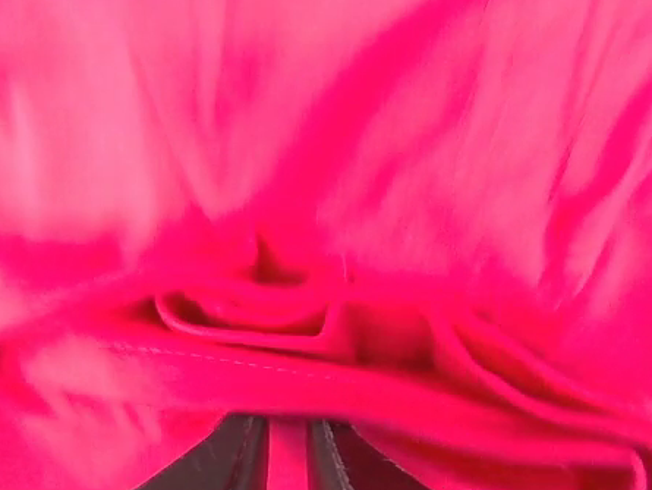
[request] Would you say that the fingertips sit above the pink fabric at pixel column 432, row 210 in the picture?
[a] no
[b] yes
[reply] a
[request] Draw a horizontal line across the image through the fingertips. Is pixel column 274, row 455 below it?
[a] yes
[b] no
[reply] a
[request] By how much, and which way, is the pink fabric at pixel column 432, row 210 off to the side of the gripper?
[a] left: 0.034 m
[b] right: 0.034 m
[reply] b
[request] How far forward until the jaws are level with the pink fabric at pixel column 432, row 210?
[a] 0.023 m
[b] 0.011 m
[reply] a
